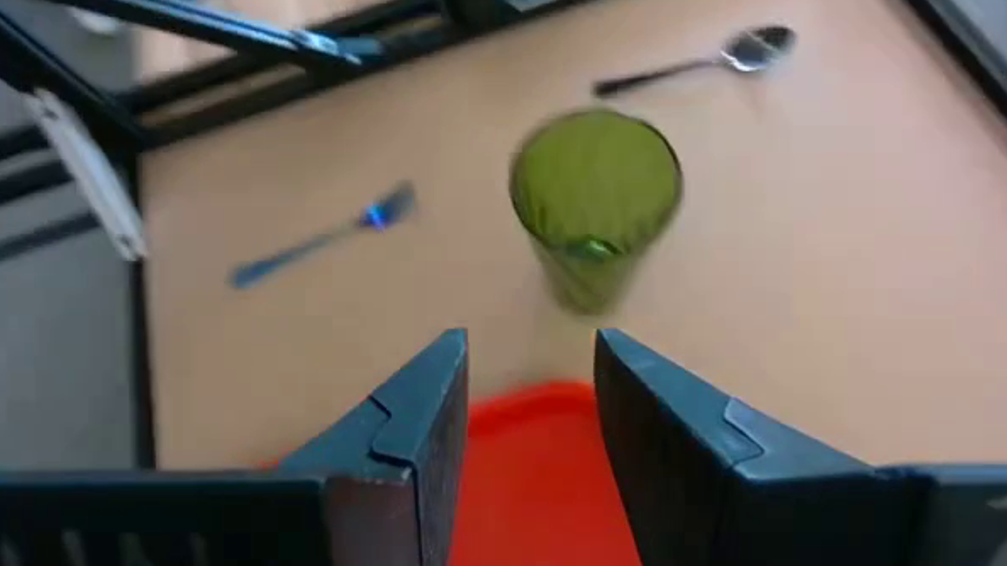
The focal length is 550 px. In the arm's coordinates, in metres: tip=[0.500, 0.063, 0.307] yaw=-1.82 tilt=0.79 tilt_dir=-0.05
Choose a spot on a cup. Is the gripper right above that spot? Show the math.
Cup: at (594, 192)
Going straight down, the gripper lands at: (595, 468)
Offset right in the picture: about 0.014 m
Offset up in the picture: about 0.169 m
Picture right, in the arm's axes = (cos(yaw), sin(yaw)) = (cos(-1.82), sin(-1.82)) = (-0.247, -0.969)
Picture up, in the arm's axes = (-sin(yaw), cos(yaw)) = (0.969, -0.247)
Move = offset right * picture right + offset up * picture up = 0.014 * (-0.247, -0.969) + 0.169 * (0.969, -0.247) = (0.160, -0.055) m
Target = tip + move = (0.500, 0.063) + (0.160, -0.055) = (0.660, 0.008) m
Distance to move = sqrt(0.160^2 + (-0.055)^2) = 0.169 m
Lined up (within 0.02 m)? 0.169 >= 0.02, so no
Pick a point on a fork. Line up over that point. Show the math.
Fork: at (319, 239)
Going straight down, the gripper lands at: (595, 468)
Offset right in the picture: about -0.239 m
Offset up in the picture: about 0.201 m
Picture right, in the arm's axes = (cos(yaw), sin(yaw)) = (cos(-1.82), sin(-1.82)) = (-0.247, -0.969)
Picture up, in the arm's axes = (-sin(yaw), cos(yaw)) = (0.969, -0.247)
Move = offset right * picture right + offset up * picture up = -0.239 * (-0.247, -0.969) + 0.201 * (0.969, -0.247) = (0.254, 0.182) m
Target = tip + move = (0.500, 0.063) + (0.254, 0.182) = (0.754, 0.245) m
Distance to move = sqrt(0.254^2 + 0.182^2) = 0.312 m
Lined up before moving (within 0.02 m)? 0.312 >= 0.02, so no
